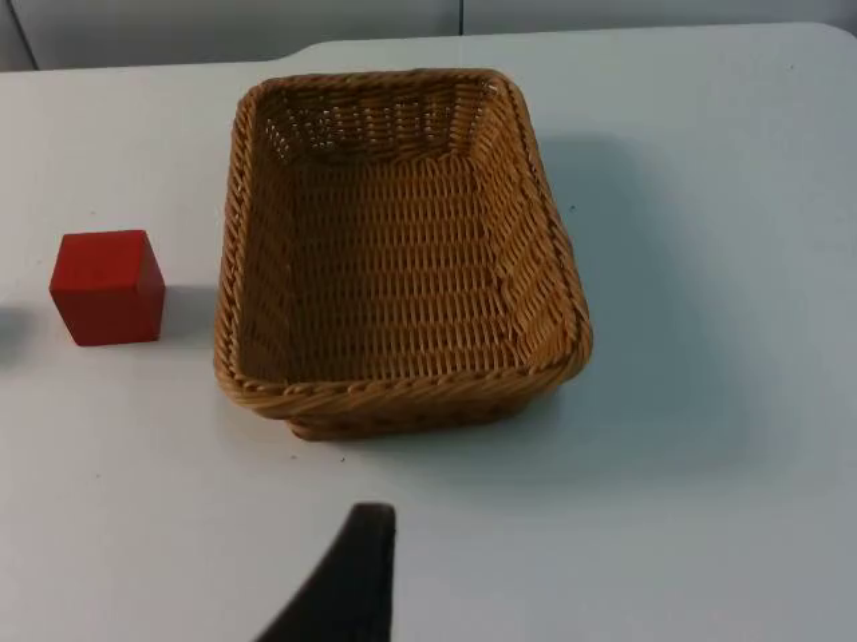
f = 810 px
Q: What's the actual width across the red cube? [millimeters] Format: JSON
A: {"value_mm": 71}
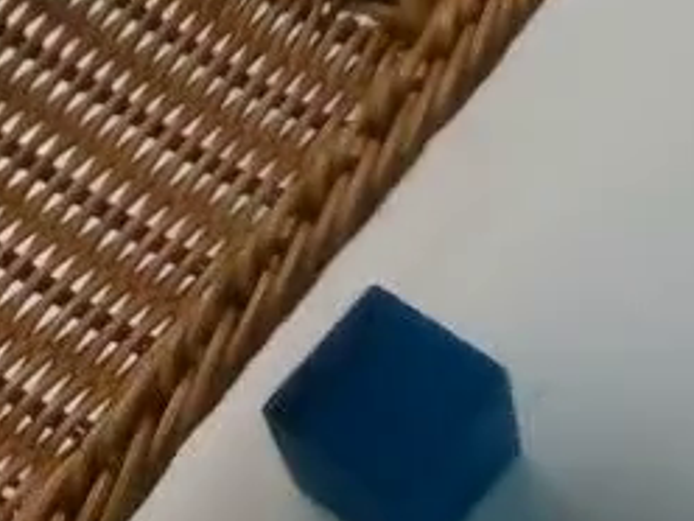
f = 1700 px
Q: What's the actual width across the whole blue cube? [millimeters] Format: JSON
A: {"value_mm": 67}
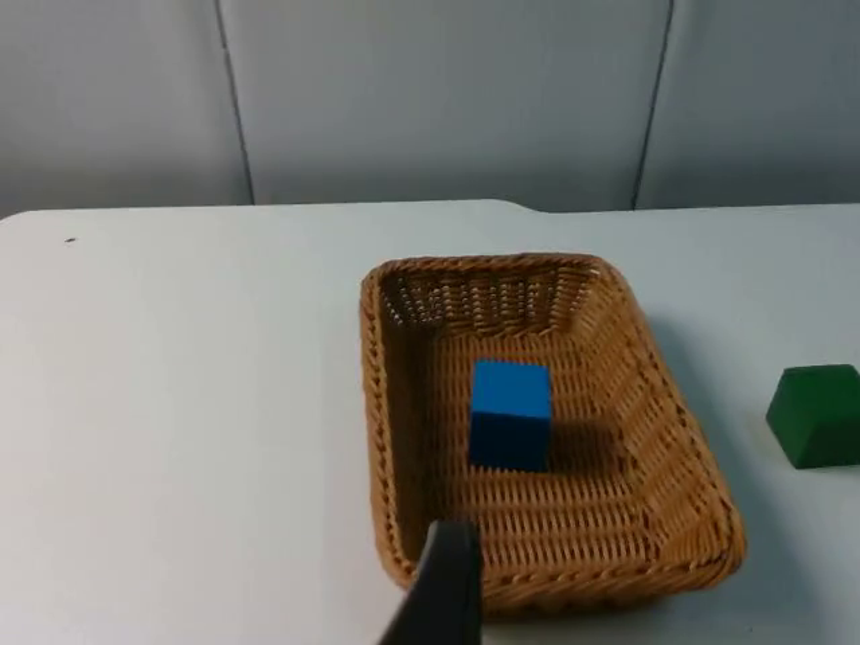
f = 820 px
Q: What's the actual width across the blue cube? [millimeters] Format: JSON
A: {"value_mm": 49}
